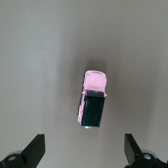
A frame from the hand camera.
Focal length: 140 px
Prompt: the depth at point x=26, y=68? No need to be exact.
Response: About 12 inches

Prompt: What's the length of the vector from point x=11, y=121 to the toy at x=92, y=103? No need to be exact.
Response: About 8 inches

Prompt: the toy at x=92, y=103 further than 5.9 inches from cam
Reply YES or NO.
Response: YES

